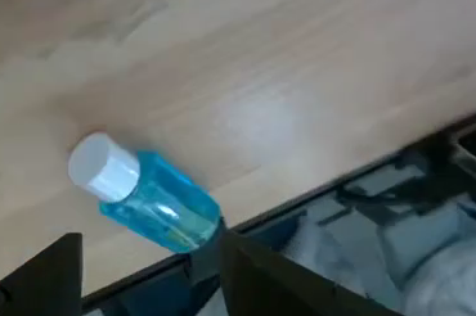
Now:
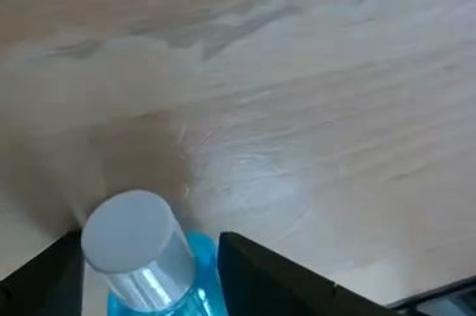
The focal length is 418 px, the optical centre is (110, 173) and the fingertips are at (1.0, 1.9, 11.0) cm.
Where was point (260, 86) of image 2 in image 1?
[158, 53]
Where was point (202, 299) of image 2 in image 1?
[154, 186]
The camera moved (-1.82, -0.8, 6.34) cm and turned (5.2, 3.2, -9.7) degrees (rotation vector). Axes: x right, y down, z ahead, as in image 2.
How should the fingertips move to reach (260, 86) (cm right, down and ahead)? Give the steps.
Match in image 1: (158, 53)
Lens distortion: small
Corrected for the turn = (158, 53) rotated by (-5.2, -3.2, 9.7) degrees = (150, 101)
Disparity in x = 150 - 260 = -110 px
Pixels from centre = 150 - 110 = 40 px
Depth = (focal length * move right - pixels from centre * move ahead) / disparity = (418 * (-1.82) - 40 * 6.34) / (-110) = (-760.76 - 253.6) / (-110) = -1014.36 / (-110) = 9.2 cm
Right of the camera = (x - centre x) * depth / focal length = (260 - 110) * 9.2 / 418 = 3.3 cm
Down from the camera = (y - centre y) * depth / focal length = (86 - 173) * 9.2 / 418 = -1.9 cm
From the fingertips = (right, down, depth) - fingertips = (3.3, -1.9, 9.2) - (1.0, 1.9, 11.0) = (2.3, -3.8, -1.8) cm
Would closing now pinch that exact spot? no
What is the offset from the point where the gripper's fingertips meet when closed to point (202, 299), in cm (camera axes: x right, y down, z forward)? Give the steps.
Match in image 1: (154, 186)
Lens distortion: small
Corrected for the turn = (154, 186) rotated by (-5.2, -3.2, 9.7) degrees = (125, 229)
Disparity in x = 125 - 202 = -77 px
Pixels from centre = 125 - 110 = 15 px
Depth = (focal length * move right - pixels from centre * move ahead) / disparity = (418 * (-1.82) - 15 * 6.34) / (-77) = (-760.76 - 95.1) / (-77) = -855.86 / (-77) = 11.1 cm
Right of the camera = (x - centre x) * depth / focal length = (202 - 110) * 11.1 / 418 = 2.4 cm
Down from the camera = (y - centre y) * depth / focal length = (299 - 173) * 11.1 / 418 = 3.3 cm
From the fingertips = (right, down, depth) - fingertips = (2.4, 3.3, 11.1) - (1.0, 1.9, 11.0) = (1.4, 1.4, 0.1) cm
Would closing now pinch that exact spot? maybe
